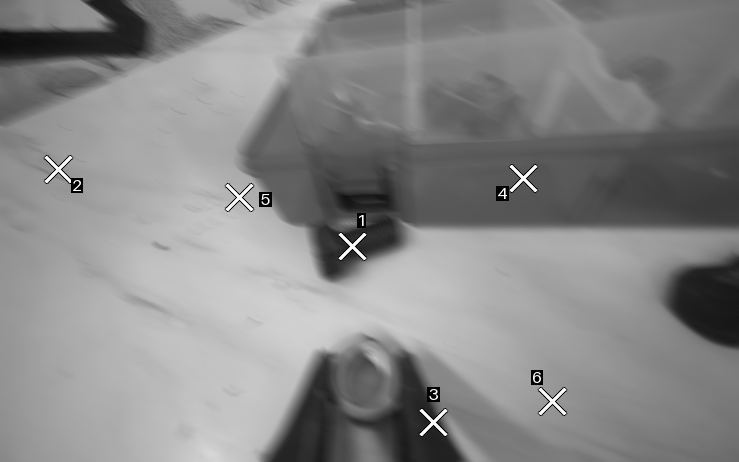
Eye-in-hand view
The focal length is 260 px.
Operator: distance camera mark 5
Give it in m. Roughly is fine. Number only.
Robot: 0.17
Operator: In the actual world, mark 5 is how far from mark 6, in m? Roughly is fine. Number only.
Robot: 0.18
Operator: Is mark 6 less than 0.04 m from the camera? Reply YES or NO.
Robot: NO
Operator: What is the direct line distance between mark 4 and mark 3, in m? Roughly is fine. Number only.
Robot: 0.09
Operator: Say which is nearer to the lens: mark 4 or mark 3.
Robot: mark 3
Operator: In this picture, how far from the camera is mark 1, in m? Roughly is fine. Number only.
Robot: 0.12
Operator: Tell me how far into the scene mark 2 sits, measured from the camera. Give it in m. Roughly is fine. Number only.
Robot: 0.22
